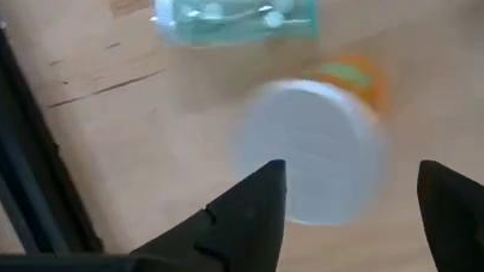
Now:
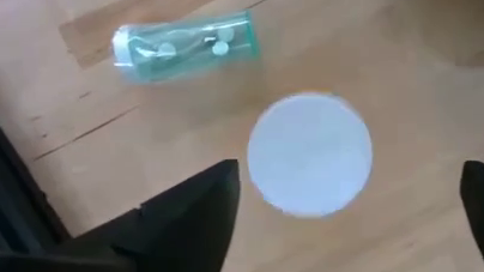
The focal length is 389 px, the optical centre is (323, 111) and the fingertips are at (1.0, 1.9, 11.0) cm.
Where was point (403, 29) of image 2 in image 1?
[483, 31]
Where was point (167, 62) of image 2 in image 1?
[213, 27]
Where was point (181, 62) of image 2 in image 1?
[228, 29]
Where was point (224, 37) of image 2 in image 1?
[281, 8]
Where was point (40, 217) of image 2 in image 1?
[49, 171]
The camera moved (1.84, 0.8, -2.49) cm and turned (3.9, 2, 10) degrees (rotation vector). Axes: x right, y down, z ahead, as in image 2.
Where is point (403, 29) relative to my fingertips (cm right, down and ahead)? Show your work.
In image 1: (483, 31)
Lens distortion: small
With the camera's turn undone = (483, 31) rotated by (-3.9, -2, -10) degrees = (452, 34)
Disparity in x = 452 - 403 = 49 px
Pixels from centre = 452 - 323 = 129 px
Depth = (focal length * move right - pixels from centre * move ahead) / disparity = (389 * 1.84 - 129 * (-2.49)) / 49 = (715.76 - (-321.21)) / 49 = 1036.97 / 49 = 21.2 cm
Right of the camera = (x - centre x) * depth / focal length = (403 - 323) * 21.2 / 389 = 4.4 cm
Down from the camera = (y - centre y) * depth / focal length = (29 - 111) * 21.2 / 389 = -4.5 cm
Offset = (right, down, depth) - fingertips = (4.4, -4.5, 21.2) - (1.0, 1.9, 11.0) = (3.4, -6.4, 10.2) cm
If I closed now, would that point be between the fingertips? no
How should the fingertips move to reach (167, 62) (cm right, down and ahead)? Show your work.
In image 1: (213, 27)
Lens distortion: small
With the camera's turn undone = (213, 27) rotated by (-3.9, -2, -10) degrees = (189, 75)
Disparity in x = 189 - 167 = 22 px
Pixels from centre = 189 - 323 = -134 px
Depth = (focal length * move right - pixels from centre * move ahead) / disparity = (389 * 1.84 - (-134) * (-2.49)) / 22 = (715.76 - 333.66) / 22 = 382.1 / 22 = 17.4 cm
Right of the camera = (x - centre x) * depth / focal length = (167 - 323) * 17.4 / 389 = -7.0 cm
Down from the camera = (y - centre y) * depth / focal length = (62 - 111) * 17.4 / 389 = -2.2 cm
Offset = (right, down, depth) - fingertips = (-7.0, -2.2, 17.4) - (1.0, 1.9, 11.0) = (-8.0, -4.1, 6.4) cm
If I closed now, would that point be between the fingertips? no
